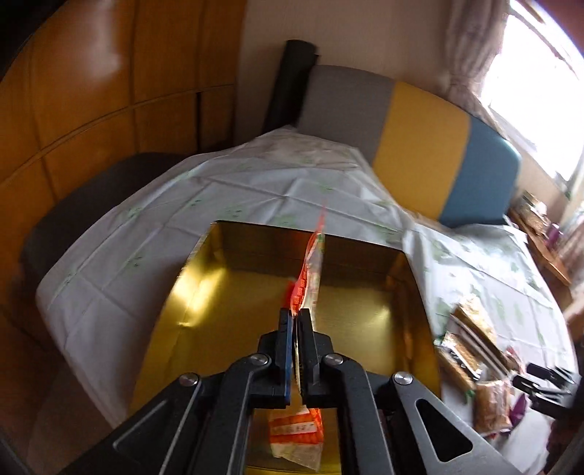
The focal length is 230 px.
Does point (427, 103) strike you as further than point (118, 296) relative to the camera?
Yes

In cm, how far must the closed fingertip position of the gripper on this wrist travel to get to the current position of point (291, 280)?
15.9

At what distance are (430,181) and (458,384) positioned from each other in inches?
34.07

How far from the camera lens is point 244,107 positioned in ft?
3.744

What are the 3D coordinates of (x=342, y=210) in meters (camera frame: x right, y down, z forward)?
(0.101, -0.086, 0.423)

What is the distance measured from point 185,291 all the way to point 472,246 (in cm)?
93.5

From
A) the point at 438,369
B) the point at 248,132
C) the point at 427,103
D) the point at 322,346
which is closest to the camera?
the point at 322,346

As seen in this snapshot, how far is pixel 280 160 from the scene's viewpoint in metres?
0.569

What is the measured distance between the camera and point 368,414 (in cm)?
4.5

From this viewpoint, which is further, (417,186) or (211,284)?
(417,186)

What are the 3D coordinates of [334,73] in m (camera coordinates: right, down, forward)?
(0.189, -0.788, 0.724)

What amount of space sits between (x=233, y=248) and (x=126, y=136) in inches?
28.04

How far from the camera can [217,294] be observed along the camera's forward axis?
261 millimetres

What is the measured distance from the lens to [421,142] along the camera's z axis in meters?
0.732

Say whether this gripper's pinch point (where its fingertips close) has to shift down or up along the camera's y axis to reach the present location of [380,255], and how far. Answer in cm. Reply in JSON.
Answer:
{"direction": "up", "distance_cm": 3.3}

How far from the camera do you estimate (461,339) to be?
224 mm

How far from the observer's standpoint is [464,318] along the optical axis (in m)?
0.234

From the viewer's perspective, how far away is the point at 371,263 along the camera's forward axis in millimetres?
305

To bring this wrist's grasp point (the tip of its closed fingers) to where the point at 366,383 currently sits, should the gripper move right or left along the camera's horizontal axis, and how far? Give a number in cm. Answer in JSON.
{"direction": "right", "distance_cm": 2.4}

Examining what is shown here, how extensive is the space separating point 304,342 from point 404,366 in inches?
8.05

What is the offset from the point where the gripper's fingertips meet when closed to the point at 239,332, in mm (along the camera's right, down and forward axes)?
(-55, 50, 100)

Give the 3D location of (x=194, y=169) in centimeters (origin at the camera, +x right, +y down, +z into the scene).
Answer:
(-23.3, -20.6, 47.9)

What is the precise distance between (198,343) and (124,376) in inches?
3.98

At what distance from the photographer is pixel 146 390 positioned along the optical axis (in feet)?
0.468

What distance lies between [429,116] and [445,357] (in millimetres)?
922

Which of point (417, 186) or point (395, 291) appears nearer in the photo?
point (395, 291)

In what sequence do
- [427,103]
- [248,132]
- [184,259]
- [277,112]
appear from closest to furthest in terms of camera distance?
[184,259]
[427,103]
[277,112]
[248,132]
